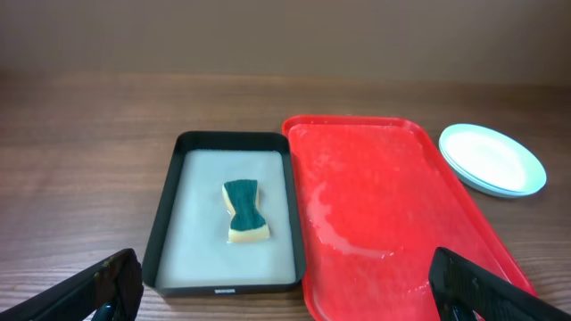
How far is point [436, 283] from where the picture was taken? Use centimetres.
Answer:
roughly 9.1 cm
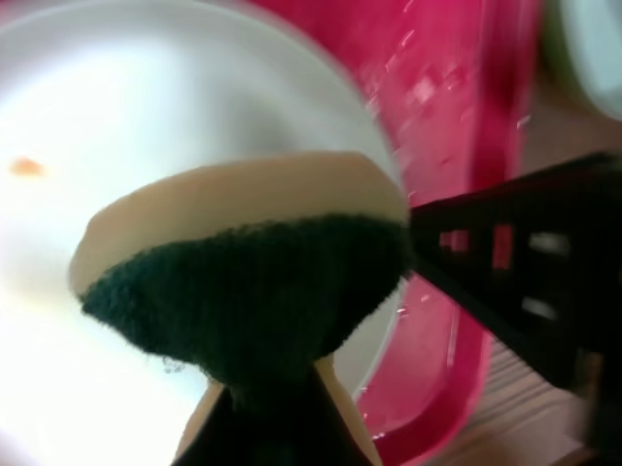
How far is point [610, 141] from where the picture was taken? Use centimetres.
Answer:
roughly 28.2 cm
